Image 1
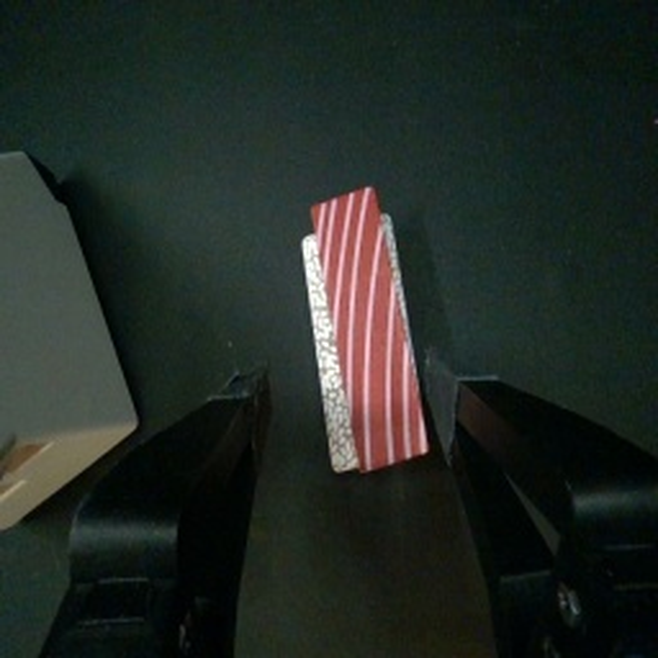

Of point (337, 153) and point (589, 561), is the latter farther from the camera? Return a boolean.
False
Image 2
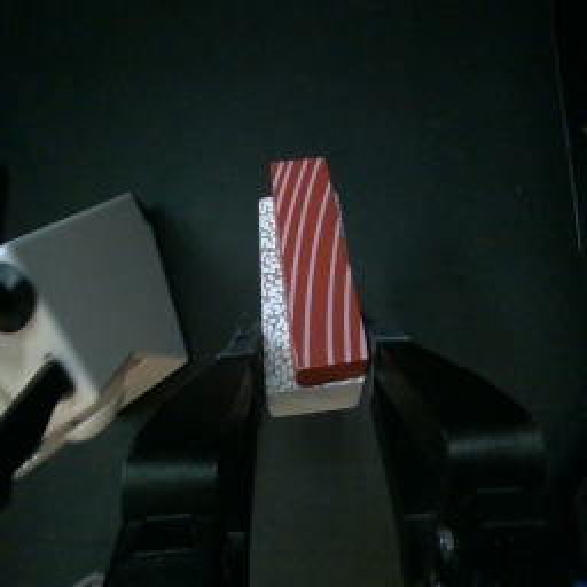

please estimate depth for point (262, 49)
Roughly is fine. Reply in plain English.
Approximately 28 centimetres.
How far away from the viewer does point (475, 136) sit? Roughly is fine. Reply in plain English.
Roughly 23 centimetres from the viewpoint.
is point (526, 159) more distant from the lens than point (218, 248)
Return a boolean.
False
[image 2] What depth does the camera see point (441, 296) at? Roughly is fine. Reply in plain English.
Roughly 22 centimetres.
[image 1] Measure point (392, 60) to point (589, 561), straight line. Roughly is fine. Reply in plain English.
approx 16 centimetres
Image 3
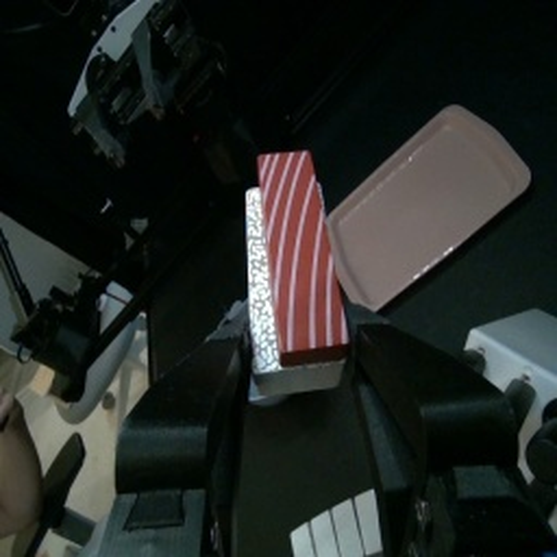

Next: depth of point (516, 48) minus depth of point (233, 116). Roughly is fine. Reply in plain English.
Depth difference is -13 centimetres.
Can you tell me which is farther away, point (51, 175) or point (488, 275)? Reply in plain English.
Point (51, 175) is farther.
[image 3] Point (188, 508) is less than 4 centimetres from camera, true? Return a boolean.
False
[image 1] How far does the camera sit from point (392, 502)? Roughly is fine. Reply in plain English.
16 centimetres or so.
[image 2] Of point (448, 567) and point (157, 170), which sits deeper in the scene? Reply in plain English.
I'd go with point (157, 170).
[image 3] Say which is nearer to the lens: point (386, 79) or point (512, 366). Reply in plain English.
Point (512, 366), I think.
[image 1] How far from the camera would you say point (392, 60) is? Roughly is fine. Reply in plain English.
Roughly 17 centimetres from the viewpoint.
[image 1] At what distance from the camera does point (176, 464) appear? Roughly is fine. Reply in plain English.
Maybe 8 centimetres.
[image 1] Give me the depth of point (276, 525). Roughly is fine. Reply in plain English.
The camera is 16 centimetres from point (276, 525).
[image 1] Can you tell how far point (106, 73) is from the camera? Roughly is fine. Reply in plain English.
About 20 centimetres from the camera.
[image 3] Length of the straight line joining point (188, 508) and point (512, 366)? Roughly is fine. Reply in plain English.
That's roughly 20 centimetres.
